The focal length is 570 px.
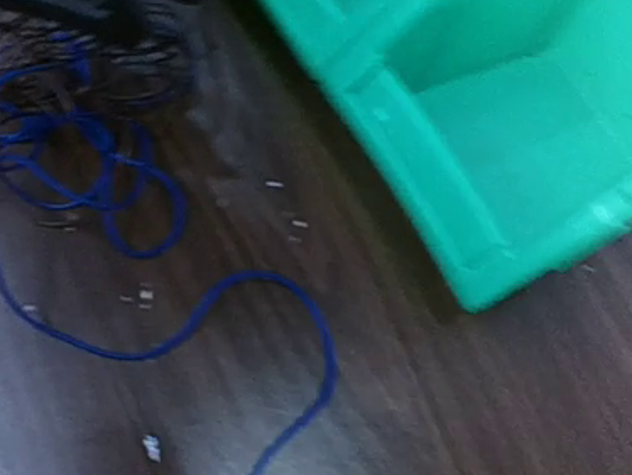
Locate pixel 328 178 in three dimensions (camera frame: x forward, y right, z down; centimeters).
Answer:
(26.4, 0.6, -2.7)

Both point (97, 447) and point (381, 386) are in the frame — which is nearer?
point (97, 447)

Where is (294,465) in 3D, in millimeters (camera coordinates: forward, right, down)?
(209, -7, 88)

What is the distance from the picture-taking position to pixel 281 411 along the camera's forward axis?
21.7 cm

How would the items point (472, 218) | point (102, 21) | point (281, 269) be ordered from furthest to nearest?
1. point (281, 269)
2. point (472, 218)
3. point (102, 21)

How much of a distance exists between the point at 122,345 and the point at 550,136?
0.245m

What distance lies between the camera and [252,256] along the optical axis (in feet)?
0.792

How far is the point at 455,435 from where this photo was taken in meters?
0.225

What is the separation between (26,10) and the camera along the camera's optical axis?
0.175m

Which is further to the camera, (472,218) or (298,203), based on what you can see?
(298,203)

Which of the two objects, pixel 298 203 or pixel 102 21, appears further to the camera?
pixel 298 203

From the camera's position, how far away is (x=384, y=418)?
223 millimetres

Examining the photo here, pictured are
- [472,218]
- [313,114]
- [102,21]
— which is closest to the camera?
[102,21]

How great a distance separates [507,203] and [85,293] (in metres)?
0.201

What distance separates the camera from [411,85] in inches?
11.13

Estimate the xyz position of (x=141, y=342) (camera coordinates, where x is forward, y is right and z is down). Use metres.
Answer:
(0.218, -0.069, 0.041)

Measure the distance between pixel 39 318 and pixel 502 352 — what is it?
20.0 centimetres

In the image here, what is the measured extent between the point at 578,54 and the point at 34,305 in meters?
0.316

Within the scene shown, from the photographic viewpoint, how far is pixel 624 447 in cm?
23.7

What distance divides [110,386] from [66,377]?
0.018 metres

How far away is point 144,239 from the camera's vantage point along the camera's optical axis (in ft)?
0.774

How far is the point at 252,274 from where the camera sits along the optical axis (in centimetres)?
23.8

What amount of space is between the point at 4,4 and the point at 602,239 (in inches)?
9.18
